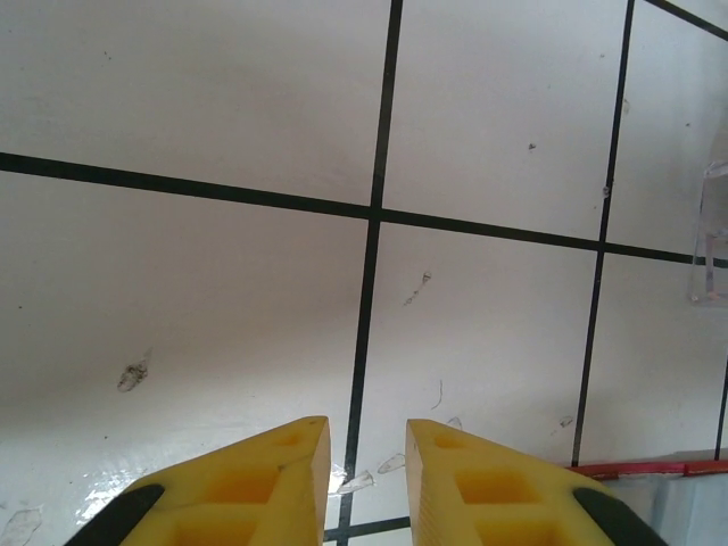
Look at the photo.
Q: What is the depth value of the spot at pixel column 619, row 364?
A: 18.7 cm
Q: Compare the depth of the spot at pixel column 188, row 490 and the spot at pixel column 313, row 87. Which is farther?
A: the spot at pixel column 313, row 87
Q: Is the spot at pixel column 577, row 278 farther from the camera than the spot at pixel column 27, row 269, or is it the other way around?
A: the spot at pixel column 577, row 278
Q: does the spot at pixel column 97, row 523 sit further than 8 cm away from the lens
A: nope
Q: How far is the spot at pixel column 526, row 427 from me, looking through this camera?
A: 16.8 cm
Q: How far do you reckon the spot at pixel column 619, row 364 is from the spot at pixel column 188, row 490?
A: 18.1 cm
Q: What distance is there between the spot at pixel column 97, row 523 and the spot at pixel column 313, row 87?
A: 11.1 cm
